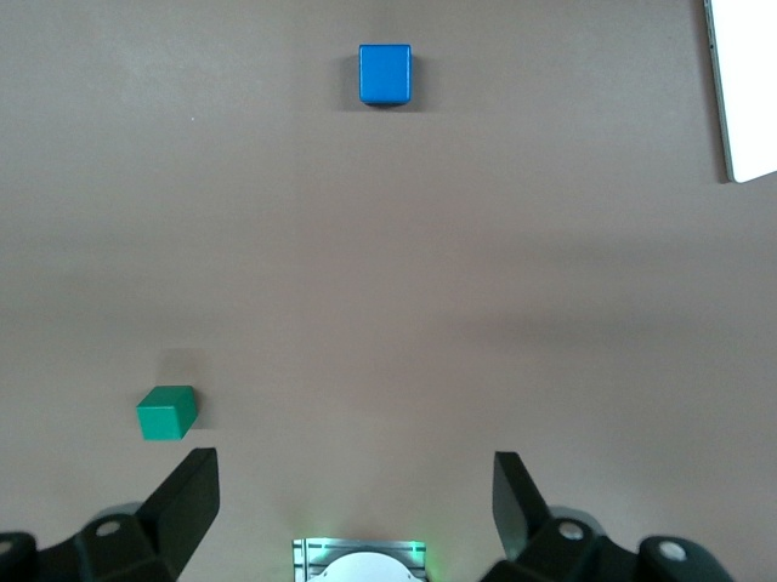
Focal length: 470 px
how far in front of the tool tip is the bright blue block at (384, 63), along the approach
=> 0.306 m
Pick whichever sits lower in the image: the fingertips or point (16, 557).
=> point (16, 557)
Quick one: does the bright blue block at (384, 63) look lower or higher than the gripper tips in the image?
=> higher
